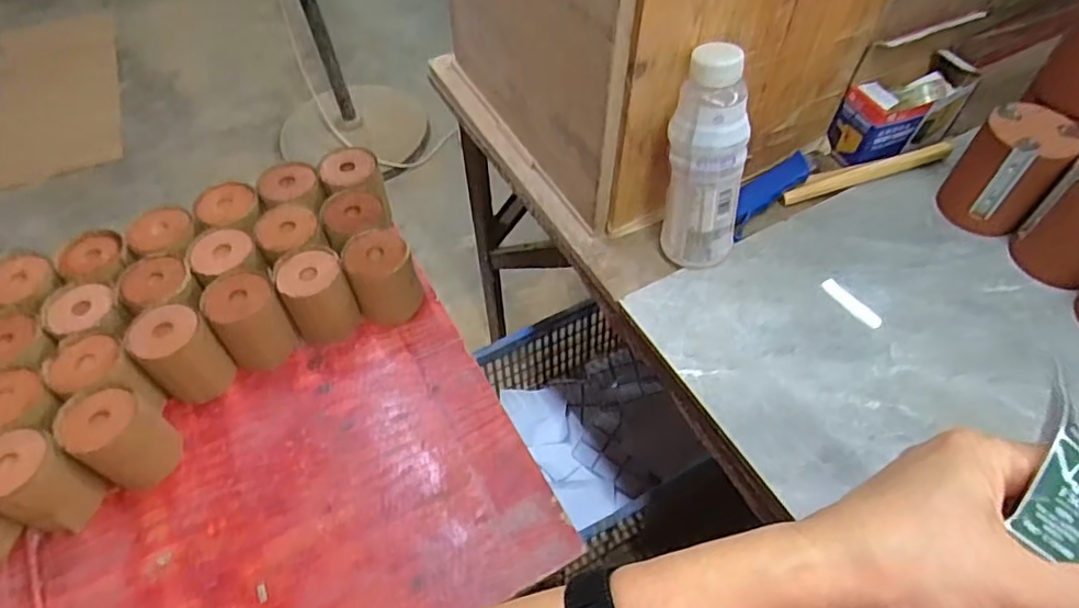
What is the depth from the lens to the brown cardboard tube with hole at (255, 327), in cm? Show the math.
Opposite edges: (220, 275), (278, 365)
Actual size across the line of sight ≈ 13.7 cm
Size in pixels = √((278 - 220)² + (365 - 275)²) = 107 px
Focal length ≈ 650 px
Distance from the camera = focal length × actual size / size in pixels = 650 × 13.7 / 107 = 83.2 cm
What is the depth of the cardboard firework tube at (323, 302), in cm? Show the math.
Opposite edges: (300, 251), (338, 341)
Actual size across the line of sight ≈ 13.0 cm
Size in pixels = √((338 - 300)² + (341 - 251)²) = 98 px
Distance from the camera = focal length × actual size / size in pixels = 650 × 13.0 / 98 = 86.2 cm
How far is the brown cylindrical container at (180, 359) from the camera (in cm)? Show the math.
Opposite edges: (145, 311), (215, 398)
Actual size across the line of sight ≈ 13.9 cm
Size in pixels = √((215 - 145)² + (398 - 311)²) = 112 px
Distance from the camera = focal length × actual size / size in pixels = 650 × 13.9 / 112 = 80.7 cm
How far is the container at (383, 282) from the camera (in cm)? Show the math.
Opposite edges: (365, 230), (400, 324)
Actual size across the line of sight ≈ 13.4 cm
Size in pixels = √((400 - 365)² + (324 - 230)²) = 100 px
Distance from the camera = focal length × actual size / size in pixels = 650 × 13.4 / 100 = 87.1 cm
